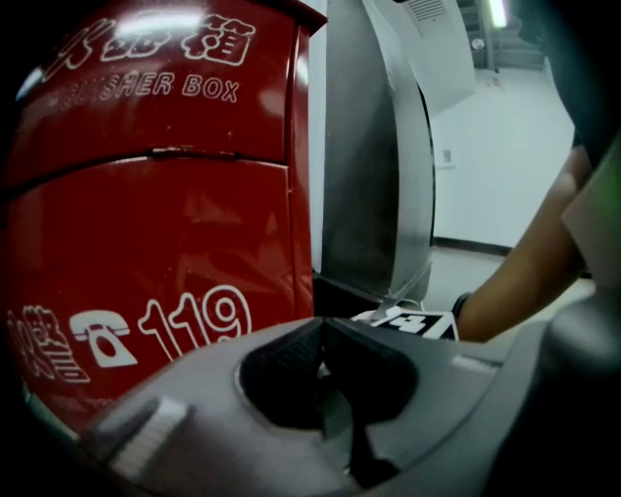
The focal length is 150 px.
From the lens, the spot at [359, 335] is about 7 cm away.
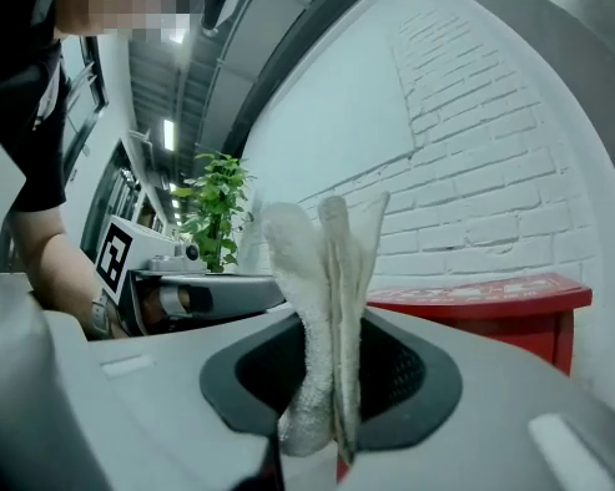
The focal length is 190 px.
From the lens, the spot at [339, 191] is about 73 cm away.
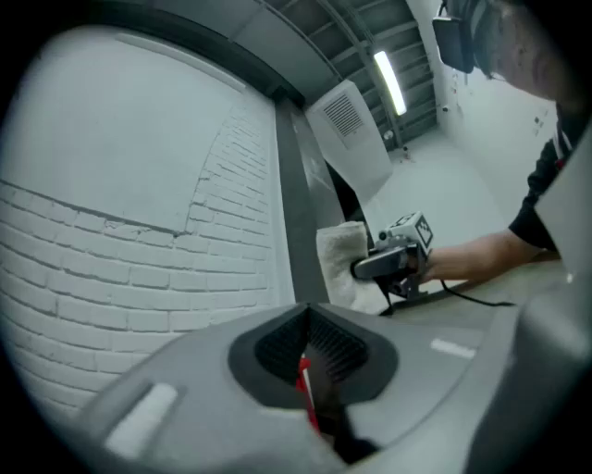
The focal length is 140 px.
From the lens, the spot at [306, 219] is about 67 cm away.
